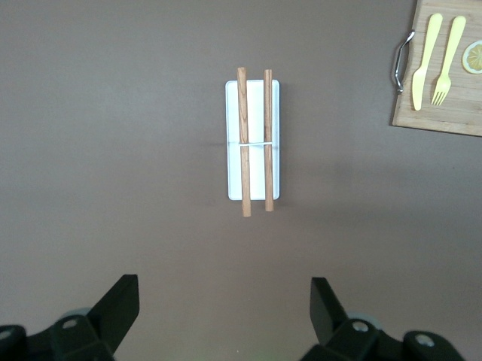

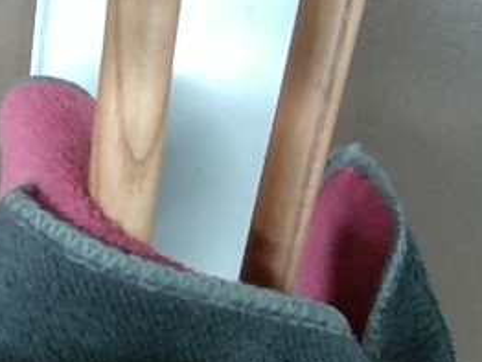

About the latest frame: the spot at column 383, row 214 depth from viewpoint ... 21.0 cm
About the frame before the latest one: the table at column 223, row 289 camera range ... 65.5 cm
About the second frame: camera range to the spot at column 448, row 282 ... 31.6 cm
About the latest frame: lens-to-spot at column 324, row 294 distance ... 22.3 cm
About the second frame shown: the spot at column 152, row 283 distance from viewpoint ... 14.0 cm
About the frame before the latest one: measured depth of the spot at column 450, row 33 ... 54.0 cm
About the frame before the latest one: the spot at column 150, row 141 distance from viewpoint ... 60.3 cm
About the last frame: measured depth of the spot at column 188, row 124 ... 26.9 cm
